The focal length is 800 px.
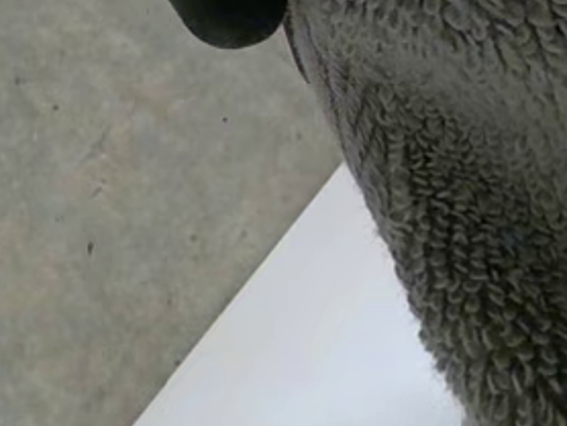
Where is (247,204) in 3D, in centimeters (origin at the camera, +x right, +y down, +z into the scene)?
(-2.6, -0.7, 58.2)

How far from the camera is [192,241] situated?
56.6 cm

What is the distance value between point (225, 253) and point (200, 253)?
0.72 inches

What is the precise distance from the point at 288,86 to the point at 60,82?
168 millimetres

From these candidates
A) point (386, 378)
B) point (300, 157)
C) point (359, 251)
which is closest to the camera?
point (386, 378)

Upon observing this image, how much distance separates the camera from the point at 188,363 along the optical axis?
0.550m

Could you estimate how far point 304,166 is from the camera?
1.968 ft

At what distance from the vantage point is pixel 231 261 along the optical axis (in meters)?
0.577

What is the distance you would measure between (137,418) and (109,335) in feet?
0.194

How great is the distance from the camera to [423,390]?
32.5 cm

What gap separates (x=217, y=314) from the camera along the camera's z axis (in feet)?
1.876

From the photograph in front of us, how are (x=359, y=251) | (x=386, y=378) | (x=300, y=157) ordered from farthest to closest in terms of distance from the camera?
(x=300, y=157), (x=359, y=251), (x=386, y=378)

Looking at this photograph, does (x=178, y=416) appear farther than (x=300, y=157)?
No

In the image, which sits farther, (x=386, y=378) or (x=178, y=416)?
(x=178, y=416)

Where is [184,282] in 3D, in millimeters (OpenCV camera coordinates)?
(-70, 47, 564)

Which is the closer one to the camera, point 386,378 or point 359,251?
point 386,378

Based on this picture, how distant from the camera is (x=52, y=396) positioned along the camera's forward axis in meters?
0.529

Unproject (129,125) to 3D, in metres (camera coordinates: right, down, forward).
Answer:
(-0.107, -0.061, 0.548)

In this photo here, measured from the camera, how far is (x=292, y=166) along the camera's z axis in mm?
596

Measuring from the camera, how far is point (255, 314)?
0.520 metres

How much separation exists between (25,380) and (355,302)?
23.5 centimetres

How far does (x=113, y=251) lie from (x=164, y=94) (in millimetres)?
115

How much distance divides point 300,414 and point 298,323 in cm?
8.3
